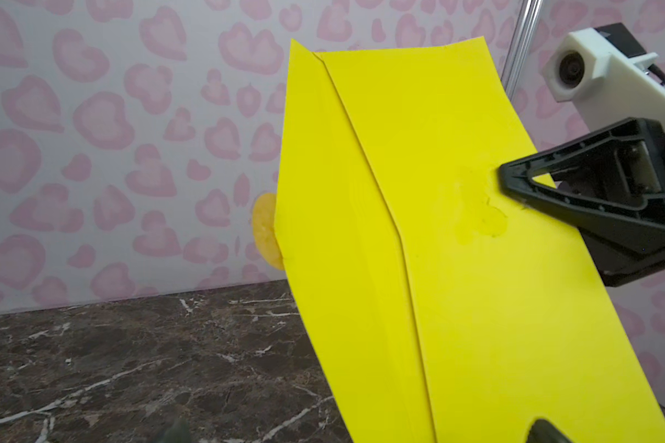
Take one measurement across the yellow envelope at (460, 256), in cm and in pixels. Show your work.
True span ≈ 12.7 cm
Endpoints: (306, 326), (547, 217)
Span in the image = sqrt((547 - 306)^2 + (326 - 217)^2) = 265 px
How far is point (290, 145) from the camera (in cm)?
19.9
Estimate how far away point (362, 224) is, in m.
0.158
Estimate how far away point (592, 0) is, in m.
0.717
